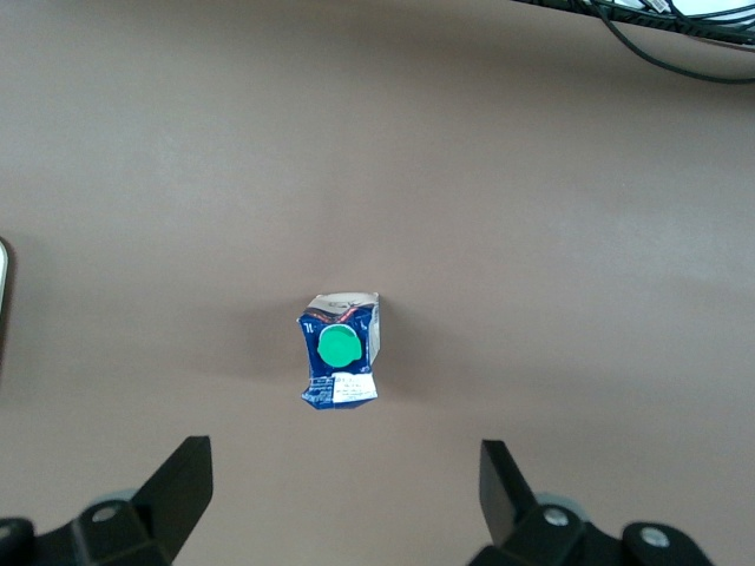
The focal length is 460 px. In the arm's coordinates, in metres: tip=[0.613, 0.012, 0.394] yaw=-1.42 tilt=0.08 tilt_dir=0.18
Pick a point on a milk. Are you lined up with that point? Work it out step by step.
Milk: pixel (340, 349)
Where the gripper would land: (365, 348)
Error right in the picture ≈ -0.020 m
Error up in the picture ≈ 0.000 m
Picture right, in the arm's axes = (cos(yaw), sin(yaw)) = (cos(-1.42), sin(-1.42)) = (0.150, -0.989)
Picture up, in the arm's axes = (-sin(yaw), cos(yaw)) = (0.989, 0.150)
Move = error right × picture right + error up × picture up = -0.020 × (0.150, -0.989) + 0.000 × (0.989, 0.150) = (-0.003, 0.020) m
Target = tip + move = (0.613, 0.012) + (-0.003, 0.020) = (0.610, 0.032) m
Distance to move = √((-0.003)² + 0.020²) = 0.02022 m
Lined up (within 0.02 m)? 0.02022 ≥ 0.02, so no
